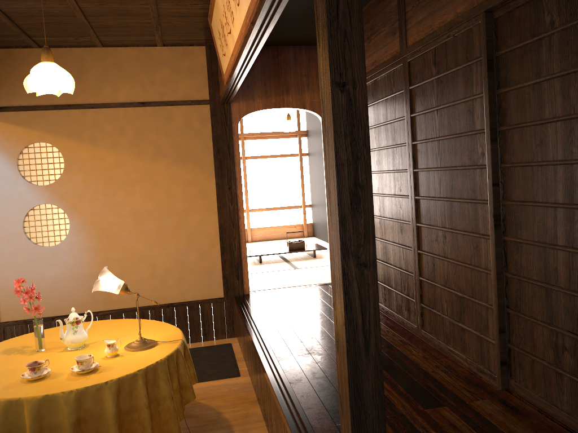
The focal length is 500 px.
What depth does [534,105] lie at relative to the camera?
7.72 ft

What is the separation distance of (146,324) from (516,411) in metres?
2.35

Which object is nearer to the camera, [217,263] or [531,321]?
[531,321]

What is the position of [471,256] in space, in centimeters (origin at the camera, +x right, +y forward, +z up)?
(106, 291, -32)

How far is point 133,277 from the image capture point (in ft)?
16.5

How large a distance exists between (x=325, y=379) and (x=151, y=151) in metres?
3.03

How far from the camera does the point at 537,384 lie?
2.48 m

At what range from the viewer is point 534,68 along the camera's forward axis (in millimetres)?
2340

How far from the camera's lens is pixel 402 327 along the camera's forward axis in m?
3.86

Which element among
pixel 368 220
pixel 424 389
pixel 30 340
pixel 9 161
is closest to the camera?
pixel 368 220

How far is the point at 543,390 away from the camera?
2.44m

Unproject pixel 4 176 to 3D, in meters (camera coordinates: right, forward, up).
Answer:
(-2.70, 4.76, 0.24)

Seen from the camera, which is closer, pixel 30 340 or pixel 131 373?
pixel 131 373

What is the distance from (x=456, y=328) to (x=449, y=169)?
100 cm

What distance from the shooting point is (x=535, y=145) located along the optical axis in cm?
237

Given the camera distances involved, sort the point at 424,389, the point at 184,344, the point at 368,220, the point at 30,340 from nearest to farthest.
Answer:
the point at 368,220, the point at 424,389, the point at 184,344, the point at 30,340

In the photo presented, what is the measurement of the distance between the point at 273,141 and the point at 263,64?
869 cm

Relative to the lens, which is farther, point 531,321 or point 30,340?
point 30,340

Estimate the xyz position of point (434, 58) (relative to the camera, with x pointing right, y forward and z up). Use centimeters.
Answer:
(92, 315, 90)

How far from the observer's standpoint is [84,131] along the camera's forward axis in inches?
193

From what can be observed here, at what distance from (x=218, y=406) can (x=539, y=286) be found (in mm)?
2405

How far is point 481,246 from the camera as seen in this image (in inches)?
110

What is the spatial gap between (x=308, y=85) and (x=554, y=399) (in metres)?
3.81
